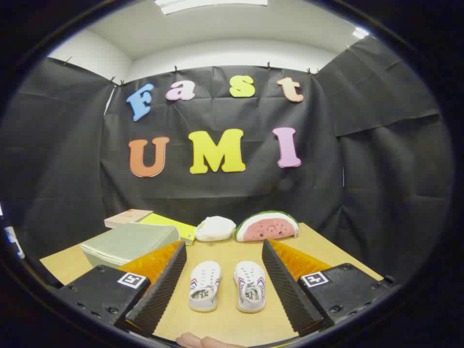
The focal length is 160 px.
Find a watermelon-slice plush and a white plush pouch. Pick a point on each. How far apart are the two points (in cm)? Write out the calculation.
Watermelon-slice plush: pixel (268, 225), depth ~ 59.7 cm
White plush pouch: pixel (215, 229), depth ~ 61.4 cm
Offset in the image plane ~ 21.8 cm
Depth offset = 61.4 - 59.7 = 1.7 cm
Straight-line distance = sqrt(offset in the image plane**2 + depth offset**2) = sqrt(21.8**2 + 1.7**2) = 21.9 cm
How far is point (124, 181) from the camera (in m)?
0.918
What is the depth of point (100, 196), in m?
0.880
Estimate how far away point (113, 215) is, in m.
0.899
